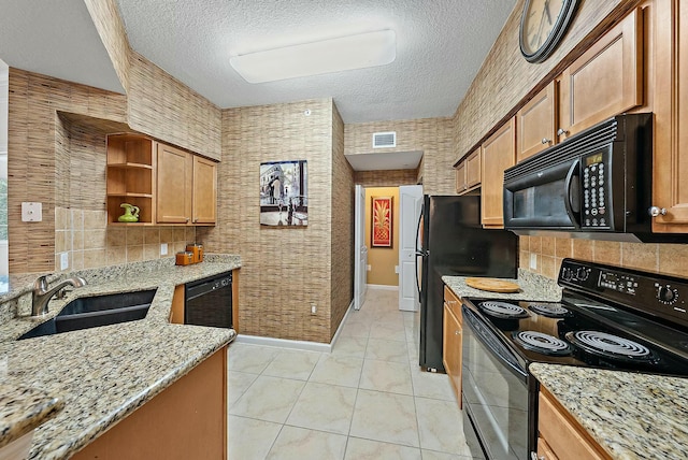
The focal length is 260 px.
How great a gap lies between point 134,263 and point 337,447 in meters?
2.31

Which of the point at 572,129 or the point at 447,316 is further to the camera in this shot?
the point at 447,316

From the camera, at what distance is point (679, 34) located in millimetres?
744

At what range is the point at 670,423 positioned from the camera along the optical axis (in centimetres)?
61

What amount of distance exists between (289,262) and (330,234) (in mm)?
555

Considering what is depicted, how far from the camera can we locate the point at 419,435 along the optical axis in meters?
1.70

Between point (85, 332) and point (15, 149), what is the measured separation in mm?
1533

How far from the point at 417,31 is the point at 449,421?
271cm

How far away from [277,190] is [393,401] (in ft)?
7.37

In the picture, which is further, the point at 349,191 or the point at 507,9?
the point at 349,191

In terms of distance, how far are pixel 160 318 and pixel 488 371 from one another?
1.61 meters

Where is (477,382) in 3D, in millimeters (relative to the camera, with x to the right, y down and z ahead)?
(704, 800, 1379)

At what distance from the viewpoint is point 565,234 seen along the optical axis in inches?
44.7

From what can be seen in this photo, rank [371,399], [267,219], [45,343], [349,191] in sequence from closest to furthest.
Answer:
[45,343]
[371,399]
[267,219]
[349,191]

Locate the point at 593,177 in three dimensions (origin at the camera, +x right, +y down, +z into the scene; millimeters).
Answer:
(862, -180, 904)

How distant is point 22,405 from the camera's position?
1.07 feet

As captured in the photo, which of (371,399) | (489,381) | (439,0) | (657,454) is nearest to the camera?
(657,454)

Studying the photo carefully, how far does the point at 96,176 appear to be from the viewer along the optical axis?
218cm

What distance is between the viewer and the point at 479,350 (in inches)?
52.9

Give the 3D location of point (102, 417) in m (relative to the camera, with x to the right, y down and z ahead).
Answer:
(-0.54, 0.42, 0.59)

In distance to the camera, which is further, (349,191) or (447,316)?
(349,191)

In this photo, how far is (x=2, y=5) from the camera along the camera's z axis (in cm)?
120

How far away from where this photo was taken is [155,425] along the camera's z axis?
30.7 inches
